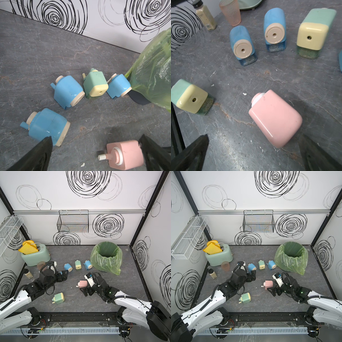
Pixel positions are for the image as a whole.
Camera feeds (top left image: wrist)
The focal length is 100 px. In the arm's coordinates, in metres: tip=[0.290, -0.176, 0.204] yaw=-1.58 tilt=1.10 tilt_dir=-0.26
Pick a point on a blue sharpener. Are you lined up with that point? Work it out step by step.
Blue sharpener: at (47, 125)
Where the gripper would land if it went straight down: (62, 147)
Offset right in the image ≈ -0.046 m
Offset up in the image ≈ 0.031 m
Image right, in the arm's axes = (cos(yaw), sin(yaw)) = (cos(-1.58), sin(-1.58)) = (-0.009, -1.000)
Image up, in the arm's axes = (-sin(yaw), cos(yaw)) = (1.000, -0.009)
Move = offset right · image right + offset up · image up = -0.046 · (-0.009, -1.000) + 0.031 · (1.000, -0.009) = (0.031, 0.046) m
New position = tip + move = (0.290, -0.176) + (0.031, 0.046) = (0.321, -0.130) m
Length of the move = √(0.031² + 0.046²) = 0.055 m
Lined up (within 0.02 m)? 0.055 ≥ 0.02, so no
